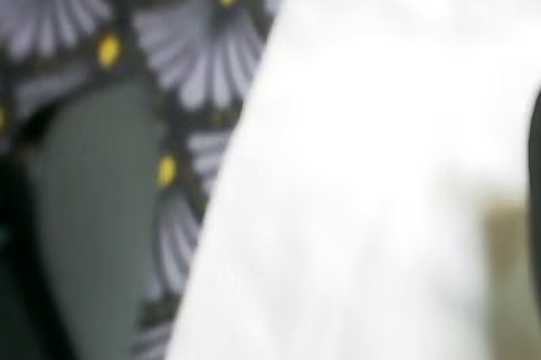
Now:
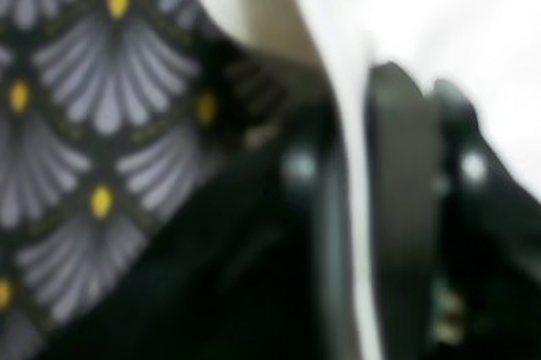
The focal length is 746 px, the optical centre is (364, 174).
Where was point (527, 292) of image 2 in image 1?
on the gripper
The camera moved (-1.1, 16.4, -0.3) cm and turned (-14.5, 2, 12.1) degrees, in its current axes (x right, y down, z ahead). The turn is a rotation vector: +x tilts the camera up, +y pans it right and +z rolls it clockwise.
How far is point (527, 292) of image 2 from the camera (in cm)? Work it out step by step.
In image 1: it moves with the camera, so can't triangulate
Depth by eye ≈ 8.0 cm
